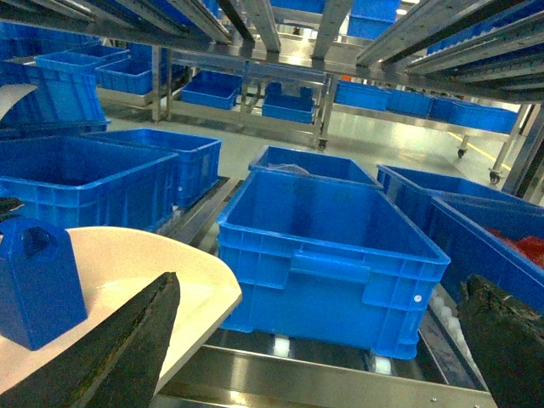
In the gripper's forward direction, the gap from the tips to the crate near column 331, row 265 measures 10.1 inches.
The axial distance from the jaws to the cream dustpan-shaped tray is 7.4 inches.
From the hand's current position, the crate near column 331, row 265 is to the right.
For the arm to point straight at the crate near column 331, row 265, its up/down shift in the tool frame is 7.9 inches down.
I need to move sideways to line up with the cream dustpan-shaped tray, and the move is 6.6 inches to the left.
